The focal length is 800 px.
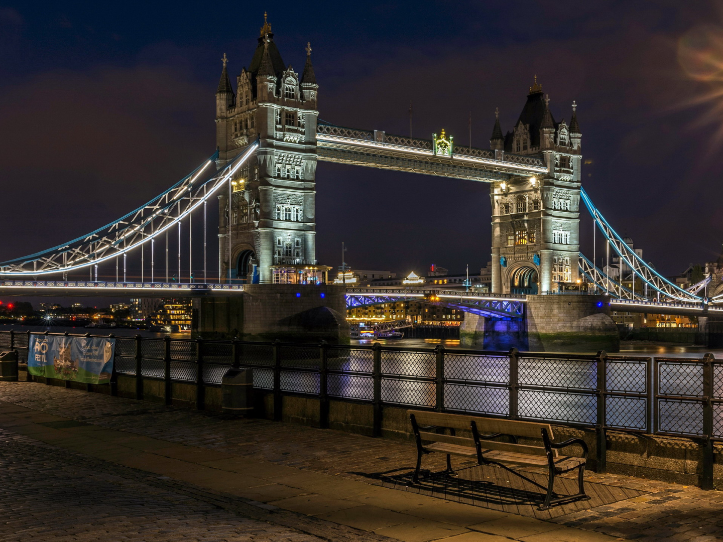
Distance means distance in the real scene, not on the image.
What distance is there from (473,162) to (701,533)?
67519mm

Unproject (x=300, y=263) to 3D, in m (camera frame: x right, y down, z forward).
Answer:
(-4.57, -0.59, 60.51)

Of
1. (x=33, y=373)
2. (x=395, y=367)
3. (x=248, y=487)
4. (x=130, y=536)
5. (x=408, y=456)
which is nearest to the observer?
(x=130, y=536)

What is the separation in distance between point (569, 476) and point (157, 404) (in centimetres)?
956

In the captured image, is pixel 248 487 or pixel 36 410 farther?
pixel 36 410

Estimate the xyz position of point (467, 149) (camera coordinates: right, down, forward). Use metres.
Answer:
(9.65, -11.11, 72.49)

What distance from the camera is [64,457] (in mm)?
10444

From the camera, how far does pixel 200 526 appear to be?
7.14 m

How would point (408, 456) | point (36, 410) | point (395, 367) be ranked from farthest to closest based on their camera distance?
point (395, 367) > point (36, 410) > point (408, 456)

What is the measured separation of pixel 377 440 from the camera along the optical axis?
1183 centimetres

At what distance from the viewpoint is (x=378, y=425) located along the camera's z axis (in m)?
12.1

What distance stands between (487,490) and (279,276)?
50.3 m

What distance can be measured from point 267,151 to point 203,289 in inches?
457

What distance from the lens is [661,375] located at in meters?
37.1

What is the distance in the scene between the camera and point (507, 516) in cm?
753

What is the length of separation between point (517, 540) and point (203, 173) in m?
67.9

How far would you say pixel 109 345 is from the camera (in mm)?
17932

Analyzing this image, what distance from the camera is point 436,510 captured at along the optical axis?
777 cm

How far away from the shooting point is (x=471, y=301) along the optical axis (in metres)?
72.7

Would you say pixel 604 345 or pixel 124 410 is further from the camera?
pixel 604 345

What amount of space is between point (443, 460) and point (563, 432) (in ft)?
5.14

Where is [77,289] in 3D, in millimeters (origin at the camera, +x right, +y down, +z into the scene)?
(-18804, 1213, 53484)

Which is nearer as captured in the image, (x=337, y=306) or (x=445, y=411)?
(x=445, y=411)
